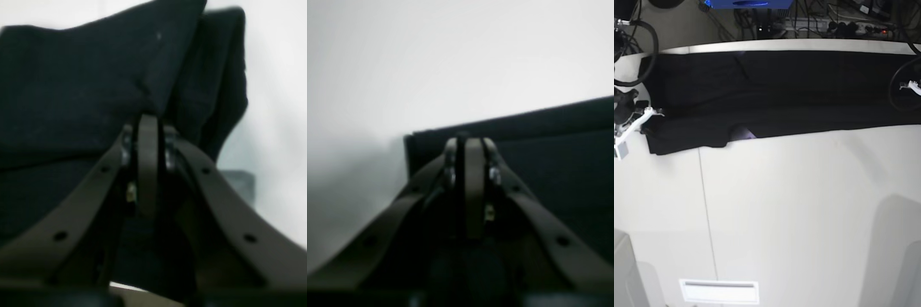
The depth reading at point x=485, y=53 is 22.0 cm.
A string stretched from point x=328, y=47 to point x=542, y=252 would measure 30.0 cm.
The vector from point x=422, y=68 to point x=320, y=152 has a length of 13.6 cm.
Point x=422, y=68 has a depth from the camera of 23.3 cm.
